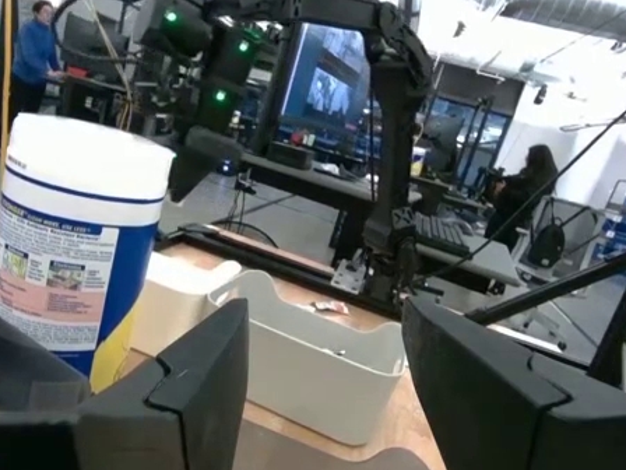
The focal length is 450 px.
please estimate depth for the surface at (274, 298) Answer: 53 cm
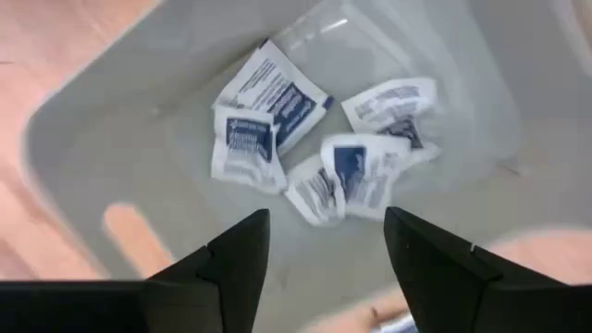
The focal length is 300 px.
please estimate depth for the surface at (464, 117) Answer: 16 cm
